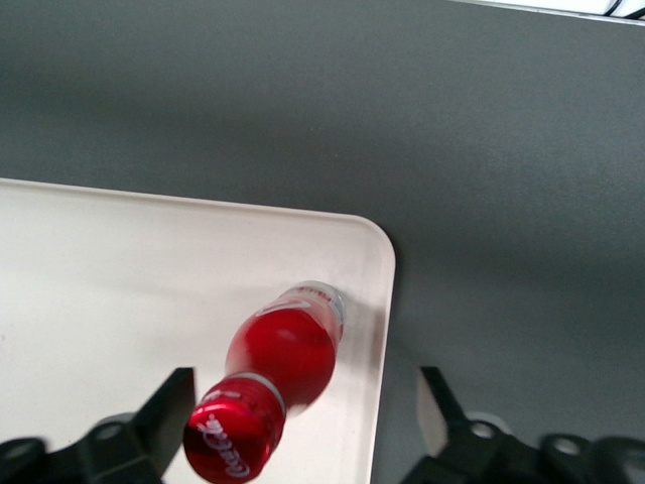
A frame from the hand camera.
1. does the coke bottle exceed 200 mm in distance from the camera
Write 1 for yes and 0 for no. If it isn't there, say null.
0
2. So how far away from us is pixel 337,84 in this picture? Answer in a sentence.
Pixel 337,84 sits about 289 mm away.
3. Locate the tray and estimate the distance from the camera (millimeters). If it isn't there, say null.
122,303, 297 mm
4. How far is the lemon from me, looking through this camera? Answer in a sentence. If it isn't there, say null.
null
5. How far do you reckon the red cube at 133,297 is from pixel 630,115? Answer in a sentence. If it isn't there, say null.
null
